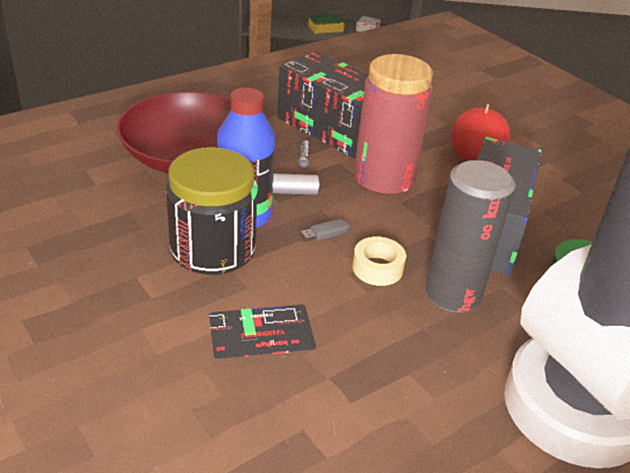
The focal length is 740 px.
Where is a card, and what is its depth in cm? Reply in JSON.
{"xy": [261, 331], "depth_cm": 63.7}
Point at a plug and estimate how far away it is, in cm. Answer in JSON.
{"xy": [326, 230], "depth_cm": 73.8}
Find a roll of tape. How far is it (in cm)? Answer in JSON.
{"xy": [375, 269], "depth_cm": 68.4}
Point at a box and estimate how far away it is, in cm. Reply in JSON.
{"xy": [323, 100], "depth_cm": 85.4}
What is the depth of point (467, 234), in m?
0.61
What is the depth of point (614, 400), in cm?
49.6
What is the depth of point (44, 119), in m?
0.88
